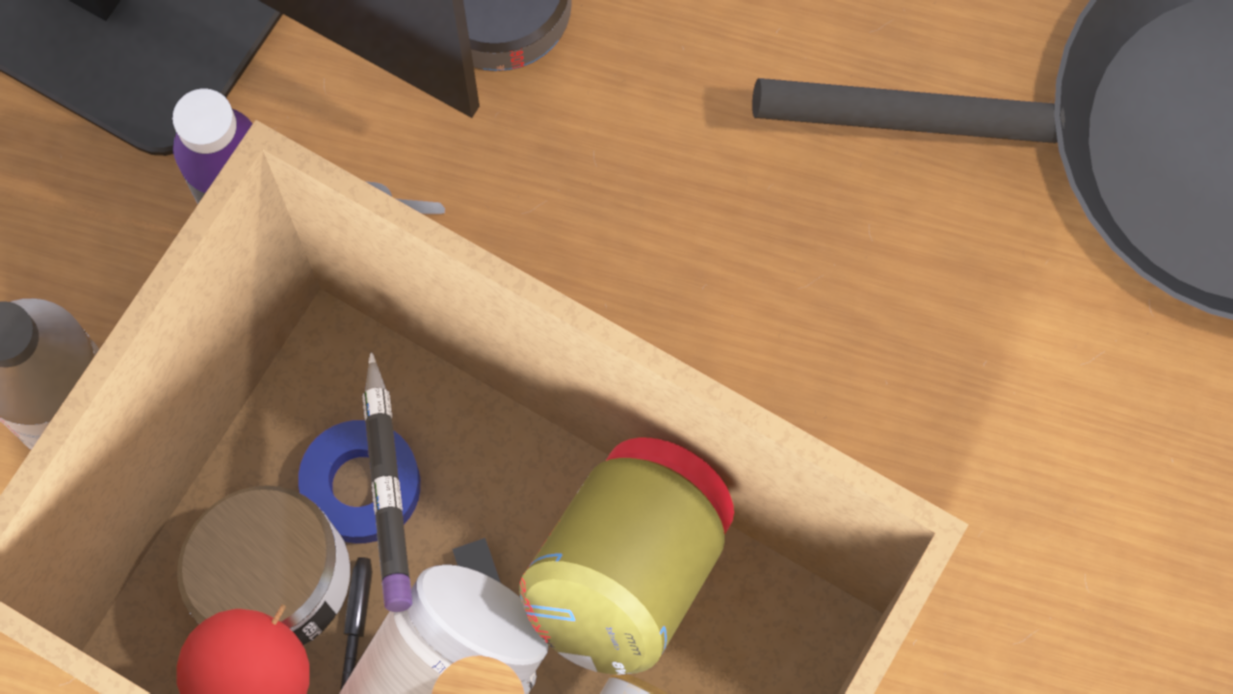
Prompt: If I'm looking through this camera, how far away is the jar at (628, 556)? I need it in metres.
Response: 1.08m.

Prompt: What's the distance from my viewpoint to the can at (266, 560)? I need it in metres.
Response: 1.19m.

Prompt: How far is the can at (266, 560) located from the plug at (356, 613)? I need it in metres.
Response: 0.07m.

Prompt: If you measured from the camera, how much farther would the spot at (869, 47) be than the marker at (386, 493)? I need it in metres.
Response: 0.21m.

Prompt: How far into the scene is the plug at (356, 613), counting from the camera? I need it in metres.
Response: 1.23m.

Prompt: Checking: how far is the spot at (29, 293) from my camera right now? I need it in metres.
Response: 1.30m.

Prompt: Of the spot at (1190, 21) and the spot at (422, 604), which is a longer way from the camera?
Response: The spot at (1190, 21).

